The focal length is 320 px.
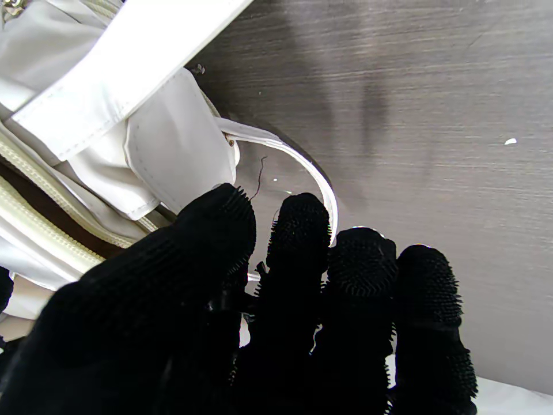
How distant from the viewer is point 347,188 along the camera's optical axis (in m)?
0.197

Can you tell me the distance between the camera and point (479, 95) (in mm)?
127

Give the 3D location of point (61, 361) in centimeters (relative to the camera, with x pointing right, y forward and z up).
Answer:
(-3.8, 5.1, -2.7)

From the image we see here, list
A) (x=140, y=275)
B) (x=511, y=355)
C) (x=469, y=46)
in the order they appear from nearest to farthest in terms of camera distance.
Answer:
(x=140, y=275)
(x=469, y=46)
(x=511, y=355)

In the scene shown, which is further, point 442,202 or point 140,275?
point 442,202

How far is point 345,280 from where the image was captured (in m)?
0.097

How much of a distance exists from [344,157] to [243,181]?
3.04 inches

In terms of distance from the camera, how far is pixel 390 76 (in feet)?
0.432

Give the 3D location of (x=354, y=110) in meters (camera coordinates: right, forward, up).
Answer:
(0.036, 0.150, 0.045)

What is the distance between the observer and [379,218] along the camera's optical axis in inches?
8.33

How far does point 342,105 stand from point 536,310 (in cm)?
23.0

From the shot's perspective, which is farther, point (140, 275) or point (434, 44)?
point (434, 44)

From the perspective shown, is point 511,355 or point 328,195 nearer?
point 328,195

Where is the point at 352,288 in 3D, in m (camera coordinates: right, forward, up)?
(0.023, 0.095, -0.024)

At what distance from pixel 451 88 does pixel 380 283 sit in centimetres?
8.5

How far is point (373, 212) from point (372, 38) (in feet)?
0.369

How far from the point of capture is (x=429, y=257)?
106mm

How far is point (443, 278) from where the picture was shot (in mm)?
103

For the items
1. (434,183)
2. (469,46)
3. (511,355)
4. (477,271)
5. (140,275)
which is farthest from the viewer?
(511,355)

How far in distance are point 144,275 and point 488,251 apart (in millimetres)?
214

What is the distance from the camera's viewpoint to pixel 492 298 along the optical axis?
0.828ft

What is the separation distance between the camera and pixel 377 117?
14.9cm

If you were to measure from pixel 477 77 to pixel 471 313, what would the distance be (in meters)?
0.236
